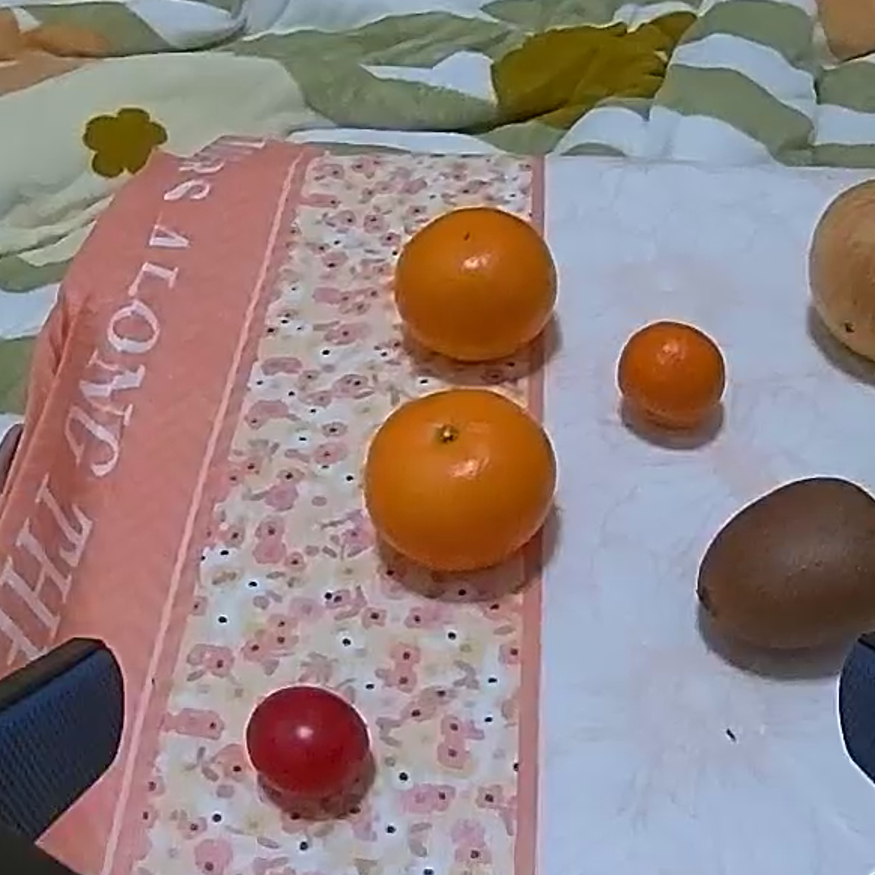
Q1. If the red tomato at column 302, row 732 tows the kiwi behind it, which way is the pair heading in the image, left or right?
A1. Left.

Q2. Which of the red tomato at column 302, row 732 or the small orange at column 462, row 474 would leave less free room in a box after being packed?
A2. The small orange.

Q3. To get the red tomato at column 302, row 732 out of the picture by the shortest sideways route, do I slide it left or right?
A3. Left.

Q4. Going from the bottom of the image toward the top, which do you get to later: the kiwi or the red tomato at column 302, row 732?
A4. The kiwi.

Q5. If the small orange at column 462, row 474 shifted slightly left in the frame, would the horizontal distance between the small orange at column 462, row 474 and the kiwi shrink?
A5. No.

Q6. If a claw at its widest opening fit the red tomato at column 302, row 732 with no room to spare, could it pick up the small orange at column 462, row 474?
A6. No.

